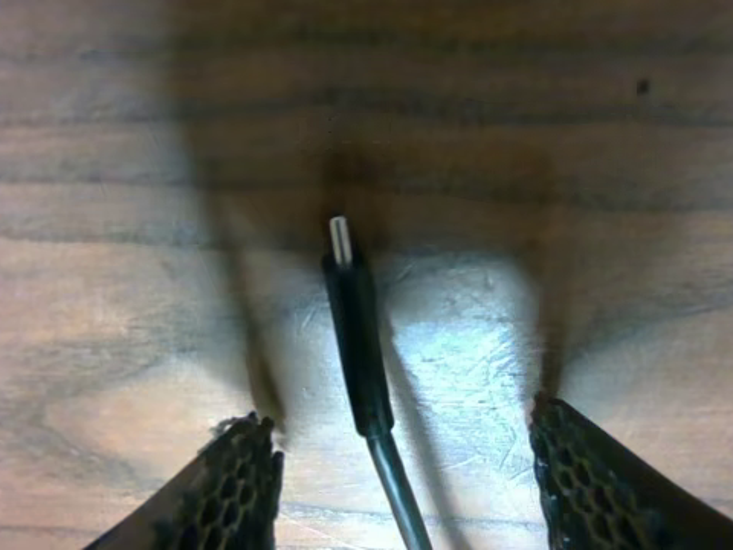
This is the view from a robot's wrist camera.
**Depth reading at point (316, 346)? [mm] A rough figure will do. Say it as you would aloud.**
ninety millimetres

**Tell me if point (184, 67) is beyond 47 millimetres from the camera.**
yes

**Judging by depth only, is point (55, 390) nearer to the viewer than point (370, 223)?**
no

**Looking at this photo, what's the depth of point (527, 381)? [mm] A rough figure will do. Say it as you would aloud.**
ninety-one millimetres

